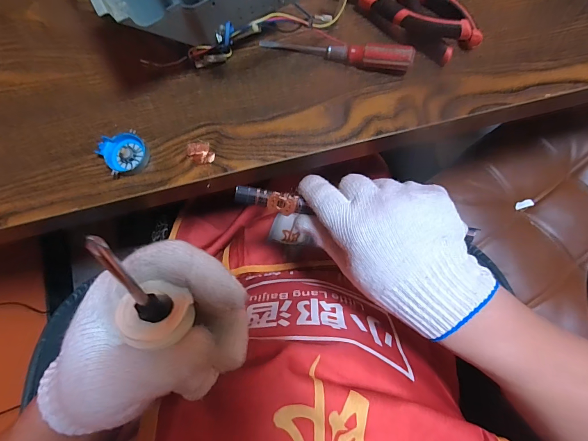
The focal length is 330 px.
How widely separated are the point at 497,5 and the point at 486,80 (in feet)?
0.30

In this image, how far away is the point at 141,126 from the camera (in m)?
0.33

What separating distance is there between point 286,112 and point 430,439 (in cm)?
29.5

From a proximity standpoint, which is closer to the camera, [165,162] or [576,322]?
[165,162]

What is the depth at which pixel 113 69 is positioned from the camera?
0.34 metres

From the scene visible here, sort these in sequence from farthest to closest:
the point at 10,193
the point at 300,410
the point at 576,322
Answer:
the point at 576,322, the point at 10,193, the point at 300,410

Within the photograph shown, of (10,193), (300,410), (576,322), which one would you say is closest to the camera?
(300,410)

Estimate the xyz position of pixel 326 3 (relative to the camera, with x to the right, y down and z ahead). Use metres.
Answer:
(0.035, -0.230, 0.345)

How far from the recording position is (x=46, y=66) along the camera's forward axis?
347 millimetres

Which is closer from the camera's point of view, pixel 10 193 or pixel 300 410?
pixel 300 410

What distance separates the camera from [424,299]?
0.24m

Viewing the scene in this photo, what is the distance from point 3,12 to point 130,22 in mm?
232

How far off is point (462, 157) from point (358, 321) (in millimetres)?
447

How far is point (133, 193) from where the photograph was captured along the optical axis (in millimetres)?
318

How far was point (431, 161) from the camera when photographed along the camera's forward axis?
61.0 centimetres

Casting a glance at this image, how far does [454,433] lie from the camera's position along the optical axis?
21.6 cm

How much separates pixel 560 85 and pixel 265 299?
36.9 cm

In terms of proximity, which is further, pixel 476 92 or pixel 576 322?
pixel 576 322

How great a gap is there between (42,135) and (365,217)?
33.1cm

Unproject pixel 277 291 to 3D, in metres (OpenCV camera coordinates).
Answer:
(-0.018, 0.077, 0.357)

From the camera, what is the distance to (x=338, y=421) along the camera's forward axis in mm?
217

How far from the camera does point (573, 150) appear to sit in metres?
0.61

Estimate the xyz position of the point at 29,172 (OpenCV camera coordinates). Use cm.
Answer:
(-26.0, -4.7, 32.1)
